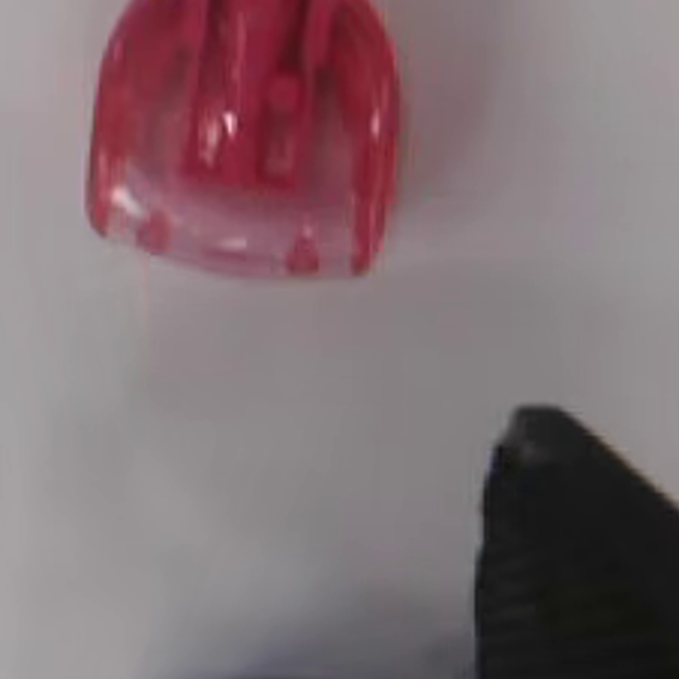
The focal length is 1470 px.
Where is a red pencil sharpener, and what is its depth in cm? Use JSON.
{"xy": [247, 91], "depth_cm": 17.3}
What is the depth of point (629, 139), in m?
0.184
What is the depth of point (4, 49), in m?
0.195
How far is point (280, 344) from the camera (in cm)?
19.5
